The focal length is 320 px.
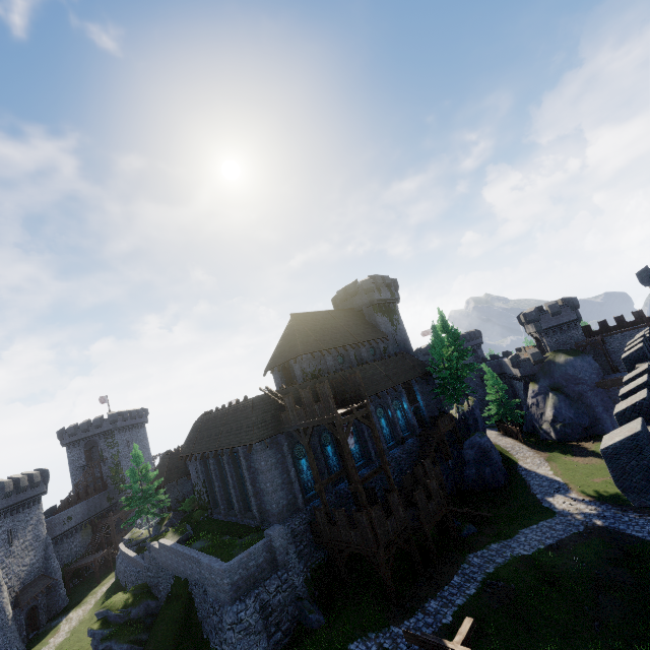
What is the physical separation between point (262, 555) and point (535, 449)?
122 feet

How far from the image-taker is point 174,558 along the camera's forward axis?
25562 mm

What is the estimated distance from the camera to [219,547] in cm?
2253

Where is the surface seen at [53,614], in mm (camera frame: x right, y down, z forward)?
(-32654, 34851, 39062)

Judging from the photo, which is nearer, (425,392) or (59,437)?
(425,392)

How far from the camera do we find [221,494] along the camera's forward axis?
2848 cm

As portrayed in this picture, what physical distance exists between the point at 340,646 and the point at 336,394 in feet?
45.4

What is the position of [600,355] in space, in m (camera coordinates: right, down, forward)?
(40.06, 4.50, 47.22)

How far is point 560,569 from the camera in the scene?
806 inches

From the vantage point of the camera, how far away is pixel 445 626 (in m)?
16.7

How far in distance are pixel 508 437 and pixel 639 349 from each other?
30.6 meters

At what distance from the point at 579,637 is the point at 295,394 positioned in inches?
868

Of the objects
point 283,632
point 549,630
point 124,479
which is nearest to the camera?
point 549,630

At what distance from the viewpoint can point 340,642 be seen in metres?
17.1

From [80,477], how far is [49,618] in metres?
22.1

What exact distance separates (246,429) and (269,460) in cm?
298

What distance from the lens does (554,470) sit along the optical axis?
35.4m

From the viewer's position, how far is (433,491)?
78.8 ft

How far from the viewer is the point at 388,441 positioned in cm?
3319

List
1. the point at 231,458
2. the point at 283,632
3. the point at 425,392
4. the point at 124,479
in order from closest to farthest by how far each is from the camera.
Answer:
the point at 283,632
the point at 231,458
the point at 425,392
the point at 124,479

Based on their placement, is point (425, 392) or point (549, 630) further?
point (425, 392)

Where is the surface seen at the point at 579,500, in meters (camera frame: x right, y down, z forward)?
(22.42, 15.44, 28.64)

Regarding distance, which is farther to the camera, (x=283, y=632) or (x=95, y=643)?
(x=95, y=643)
